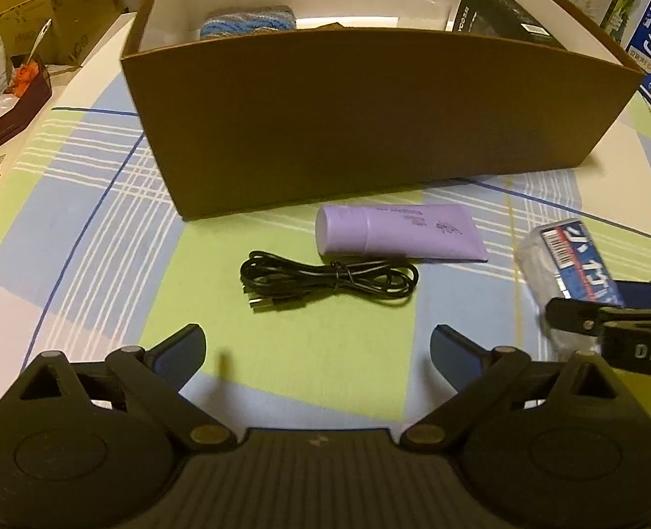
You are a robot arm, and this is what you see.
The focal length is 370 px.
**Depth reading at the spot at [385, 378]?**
18.7 cm from the camera.

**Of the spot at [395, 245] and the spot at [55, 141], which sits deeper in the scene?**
The spot at [55, 141] is deeper.

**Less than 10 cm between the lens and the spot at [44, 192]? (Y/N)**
N.

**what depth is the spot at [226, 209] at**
21.9 cm.

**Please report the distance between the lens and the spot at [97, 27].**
Maybe 80.3 cm.

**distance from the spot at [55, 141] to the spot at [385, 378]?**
I get 31.5 cm.

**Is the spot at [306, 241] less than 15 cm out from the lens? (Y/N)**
N.

